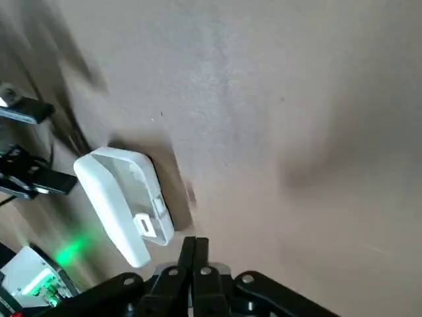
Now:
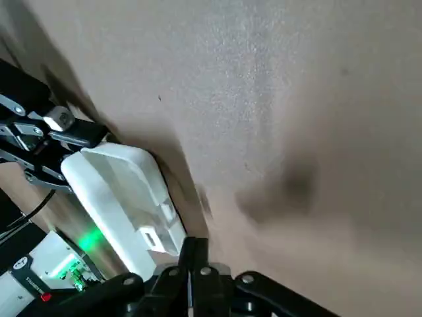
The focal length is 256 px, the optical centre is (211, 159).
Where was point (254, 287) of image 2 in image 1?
on the gripper
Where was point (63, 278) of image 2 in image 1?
[37, 295]
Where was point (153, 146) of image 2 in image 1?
[150, 150]
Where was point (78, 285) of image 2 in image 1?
[52, 302]
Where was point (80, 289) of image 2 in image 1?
[54, 306]
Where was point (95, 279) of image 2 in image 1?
[69, 295]
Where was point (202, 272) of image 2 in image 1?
on the gripper
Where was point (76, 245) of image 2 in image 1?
[52, 259]
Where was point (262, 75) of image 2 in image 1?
[234, 98]
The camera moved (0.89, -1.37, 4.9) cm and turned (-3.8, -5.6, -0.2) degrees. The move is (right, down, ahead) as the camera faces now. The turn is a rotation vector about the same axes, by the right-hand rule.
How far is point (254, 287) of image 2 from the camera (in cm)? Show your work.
In image 1: it moves with the camera, so can't triangulate
Estimated depth: about 9.7 cm
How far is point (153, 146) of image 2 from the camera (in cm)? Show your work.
In image 1: (150, 150)
Lens distortion: small
With the camera's turn undone = (150, 150) rotated by (3.8, 5.6, 0.2) degrees = (176, 133)
Disparity in x = 176 - 153 = 23 px
Pixels from centre = 176 - 211 = -35 px
Depth = (focal length * move right - pixels from centre * move ahead) / disparity = (256 * 0.89 - (-35) * 4.9) / 23 = (227.84 - (-171.5)) / 23 = 399.34 / 23 = 17.4 cm
